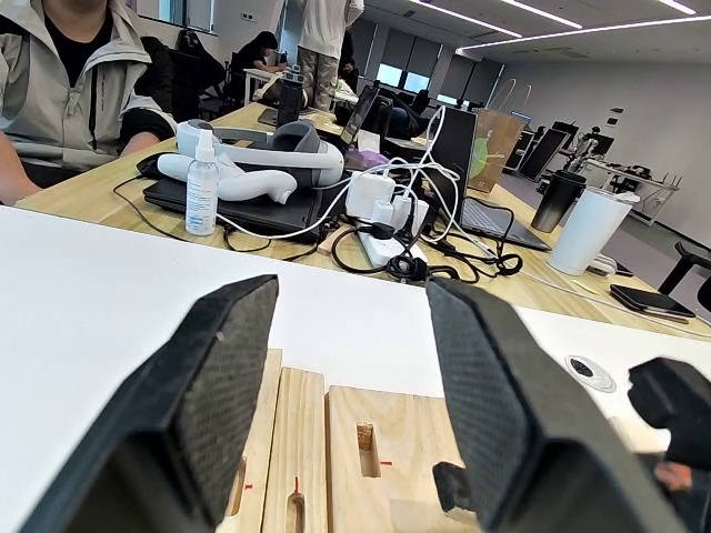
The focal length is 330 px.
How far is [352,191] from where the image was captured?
58.5 cm

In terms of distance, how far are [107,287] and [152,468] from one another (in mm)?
340

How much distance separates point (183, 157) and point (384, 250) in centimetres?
33.8

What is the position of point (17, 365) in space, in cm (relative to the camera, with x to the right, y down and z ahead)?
(-23.6, 6.4, 23.4)

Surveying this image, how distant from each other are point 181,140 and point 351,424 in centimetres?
51.9

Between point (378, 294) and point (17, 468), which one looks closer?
point (17, 468)

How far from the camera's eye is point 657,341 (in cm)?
53.5

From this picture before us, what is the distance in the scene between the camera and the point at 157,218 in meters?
0.462

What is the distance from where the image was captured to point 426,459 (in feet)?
0.751

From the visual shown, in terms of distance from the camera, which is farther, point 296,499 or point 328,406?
point 328,406

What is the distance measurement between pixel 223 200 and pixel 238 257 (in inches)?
5.19

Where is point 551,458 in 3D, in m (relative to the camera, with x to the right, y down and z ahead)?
(0.029, 0.027, 0.050)

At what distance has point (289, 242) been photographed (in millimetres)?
513

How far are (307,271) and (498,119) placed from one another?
1101 millimetres

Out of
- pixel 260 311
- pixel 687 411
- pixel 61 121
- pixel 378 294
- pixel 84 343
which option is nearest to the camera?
pixel 260 311

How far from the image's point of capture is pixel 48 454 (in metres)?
0.194

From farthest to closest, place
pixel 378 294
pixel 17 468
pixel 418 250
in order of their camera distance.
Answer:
1. pixel 418 250
2. pixel 378 294
3. pixel 17 468

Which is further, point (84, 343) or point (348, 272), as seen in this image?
point (348, 272)

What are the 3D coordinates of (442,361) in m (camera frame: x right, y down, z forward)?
(0.024, 0.023, 0.091)

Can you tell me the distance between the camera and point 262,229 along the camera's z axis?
50.0cm

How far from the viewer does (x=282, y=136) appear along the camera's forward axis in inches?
27.11

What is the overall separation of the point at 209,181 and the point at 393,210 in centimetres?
28.7

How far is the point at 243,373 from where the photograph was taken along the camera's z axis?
0.077 m
